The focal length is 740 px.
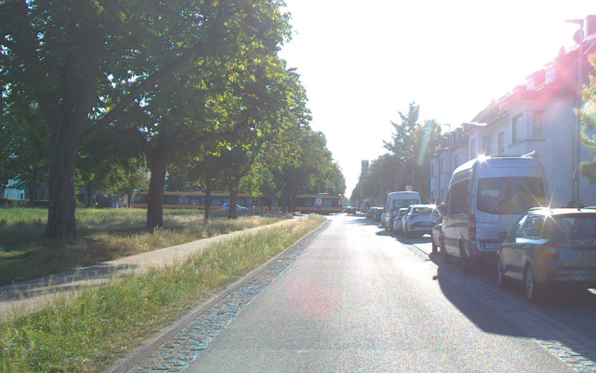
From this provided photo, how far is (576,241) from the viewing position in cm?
1096

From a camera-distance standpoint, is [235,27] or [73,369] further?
[235,27]

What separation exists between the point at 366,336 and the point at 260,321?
5.54ft

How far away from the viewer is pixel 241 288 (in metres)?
14.0

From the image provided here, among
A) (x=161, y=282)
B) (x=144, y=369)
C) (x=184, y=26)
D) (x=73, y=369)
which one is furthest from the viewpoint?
(x=184, y=26)

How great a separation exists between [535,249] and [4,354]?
25.2 feet

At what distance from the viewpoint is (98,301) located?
9927 mm

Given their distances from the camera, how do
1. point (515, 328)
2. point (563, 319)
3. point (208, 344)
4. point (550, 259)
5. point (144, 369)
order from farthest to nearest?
point (550, 259) → point (563, 319) → point (515, 328) → point (208, 344) → point (144, 369)

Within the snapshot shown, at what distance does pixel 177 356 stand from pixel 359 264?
12051mm

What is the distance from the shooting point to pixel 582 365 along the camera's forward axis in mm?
7033

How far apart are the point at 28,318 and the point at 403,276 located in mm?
8881

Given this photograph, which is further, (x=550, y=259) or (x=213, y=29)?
(x=213, y=29)

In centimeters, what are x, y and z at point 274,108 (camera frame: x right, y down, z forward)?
(-89, -289, 2907)

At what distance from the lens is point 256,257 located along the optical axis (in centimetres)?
1901

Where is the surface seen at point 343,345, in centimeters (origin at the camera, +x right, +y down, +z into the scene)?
(49, 161, 785)

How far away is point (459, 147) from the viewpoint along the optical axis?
6785 cm

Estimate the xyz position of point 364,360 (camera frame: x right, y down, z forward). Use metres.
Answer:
(0.66, 1.63, 7.21)

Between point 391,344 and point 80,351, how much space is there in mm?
3139

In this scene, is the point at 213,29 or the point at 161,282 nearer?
the point at 161,282

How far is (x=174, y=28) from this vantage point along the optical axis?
61.5 ft

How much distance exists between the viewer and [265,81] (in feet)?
96.5

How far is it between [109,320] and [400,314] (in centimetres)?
379

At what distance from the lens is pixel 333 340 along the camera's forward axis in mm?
8154
